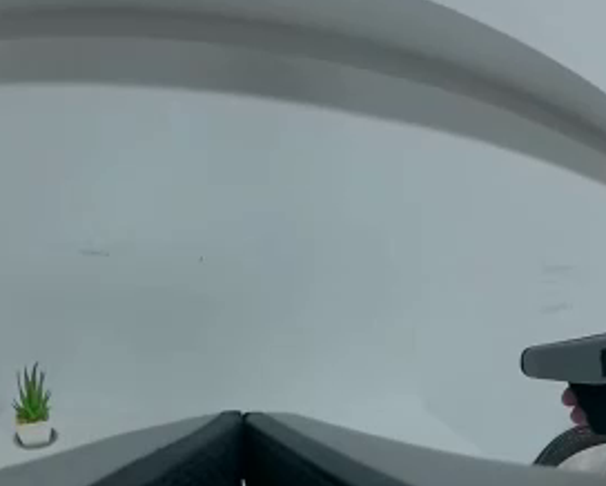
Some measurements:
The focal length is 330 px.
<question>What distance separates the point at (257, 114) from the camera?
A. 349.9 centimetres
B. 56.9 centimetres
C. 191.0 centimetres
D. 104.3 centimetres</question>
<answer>B. 56.9 centimetres</answer>
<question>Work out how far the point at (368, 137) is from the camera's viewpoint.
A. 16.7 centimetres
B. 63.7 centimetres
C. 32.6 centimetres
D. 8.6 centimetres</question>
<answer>B. 63.7 centimetres</answer>
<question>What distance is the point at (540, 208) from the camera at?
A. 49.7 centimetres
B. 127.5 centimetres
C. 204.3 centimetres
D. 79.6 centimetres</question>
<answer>D. 79.6 centimetres</answer>
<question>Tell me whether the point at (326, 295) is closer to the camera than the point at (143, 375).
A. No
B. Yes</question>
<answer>A. No</answer>
